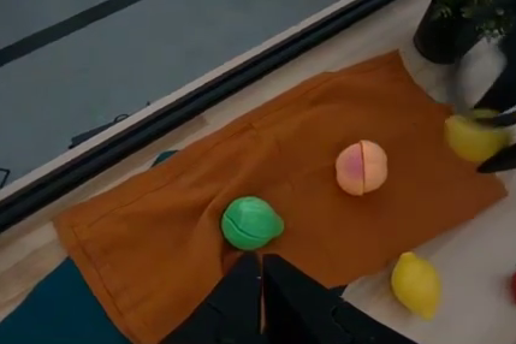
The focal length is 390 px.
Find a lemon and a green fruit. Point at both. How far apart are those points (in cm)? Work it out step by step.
Lemon: at (414, 274), depth: about 36.0 cm
Green fruit: at (251, 221), depth: about 35.2 cm
Difference across the image: about 16.0 cm
Depth difference = 36.0 - 35.2 = 0.8 cm
Distance = sqrt(difference across the image^2 + depth difference^2) = sqrt(16.0^2 + 0.8^2) = 16.0 cm
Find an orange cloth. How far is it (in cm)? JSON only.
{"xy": [149, 251], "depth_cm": 37.2}
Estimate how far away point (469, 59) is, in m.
0.513
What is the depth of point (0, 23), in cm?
150.4
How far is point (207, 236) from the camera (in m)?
0.359
